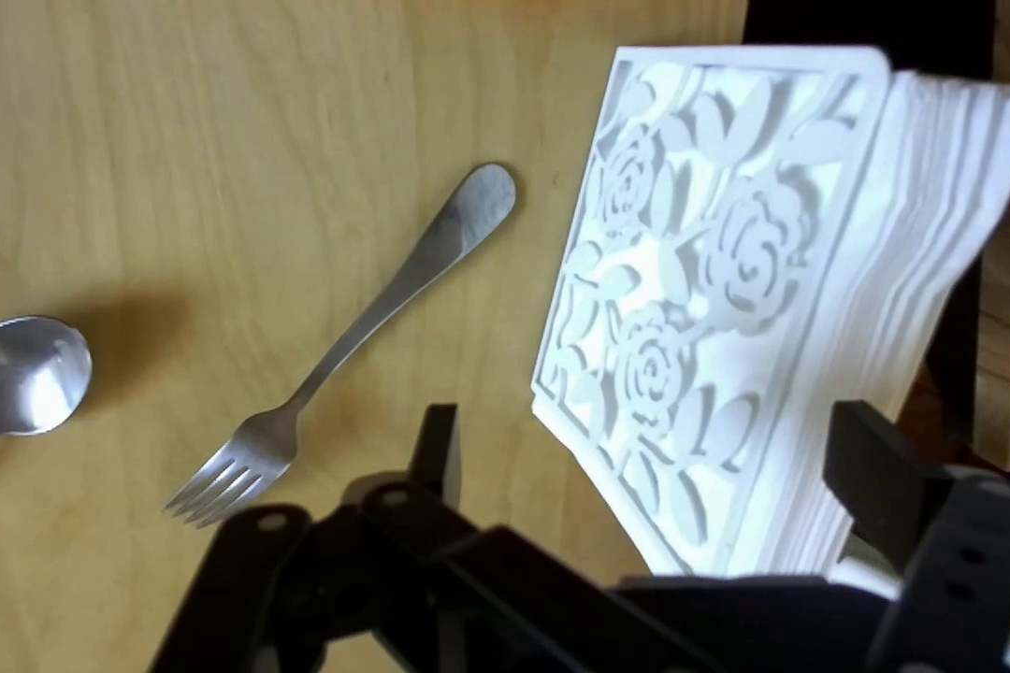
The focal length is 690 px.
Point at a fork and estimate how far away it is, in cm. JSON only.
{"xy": [250, 461], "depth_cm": 28.6}
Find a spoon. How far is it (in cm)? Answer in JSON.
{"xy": [21, 370], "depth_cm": 25.1}
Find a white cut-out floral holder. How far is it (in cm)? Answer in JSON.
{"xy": [782, 227], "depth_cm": 17.4}
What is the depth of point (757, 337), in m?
0.184
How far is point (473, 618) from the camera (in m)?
0.091
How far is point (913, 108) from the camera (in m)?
0.146
